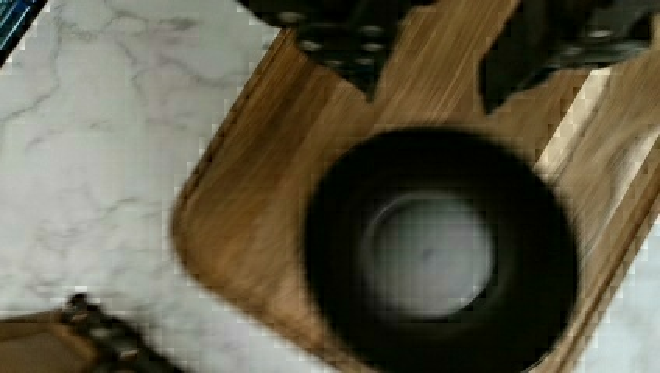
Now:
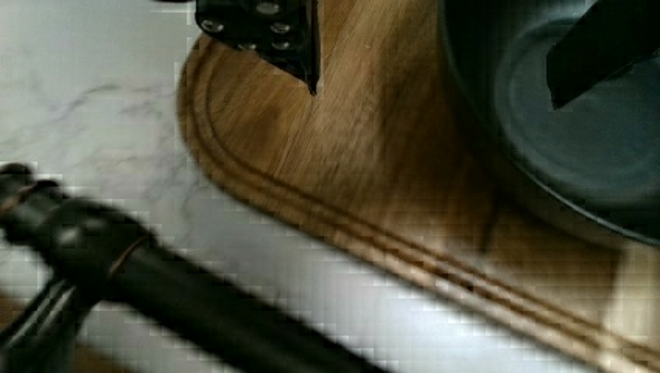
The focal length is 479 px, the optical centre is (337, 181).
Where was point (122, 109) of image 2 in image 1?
[140, 215]
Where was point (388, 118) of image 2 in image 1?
[298, 246]
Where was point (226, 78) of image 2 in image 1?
[201, 209]
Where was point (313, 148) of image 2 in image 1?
[250, 262]
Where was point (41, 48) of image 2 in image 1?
[91, 166]
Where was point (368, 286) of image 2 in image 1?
[276, 348]
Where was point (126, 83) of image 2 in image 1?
[143, 197]
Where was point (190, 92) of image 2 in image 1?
[179, 216]
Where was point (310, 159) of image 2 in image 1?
[247, 269]
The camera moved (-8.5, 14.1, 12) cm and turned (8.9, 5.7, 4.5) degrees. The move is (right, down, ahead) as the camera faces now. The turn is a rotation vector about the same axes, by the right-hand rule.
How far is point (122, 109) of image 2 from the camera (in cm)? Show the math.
In image 1: (140, 215)
Lens distortion: small
Without the rotation = (140, 215) rotated by (-8.9, -5.7, -4.5) degrees = (82, 313)
Disparity in y = 313 - 109 = 204 px
Pixels from centre = 313 - 181 = 132 px
Depth = (focal length × move down - pixels from centre × move ahead) / disparity = (479 × 14.1 - 132 × 12) / 204 = (6753.9 - 1584) / 204 = 5169.9 / 204 = 25.3 cm
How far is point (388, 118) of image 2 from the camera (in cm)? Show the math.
In image 1: (298, 246)
Lens distortion: small
Without the rotation = (298, 246) rotated by (-8.9, -5.7, -4.5) degrees = (256, 330)
Disparity in y = 330 - 118 = 212 px
Pixels from centre = 330 - 181 = 149 px
Depth = (focal length × move down - pixels from centre × move ahead) / disparity = (479 × 14.1 - 149 × 12) / 212 = (6753.9 - 1788) / 212 = 4965.9 / 212 = 23.4 cm
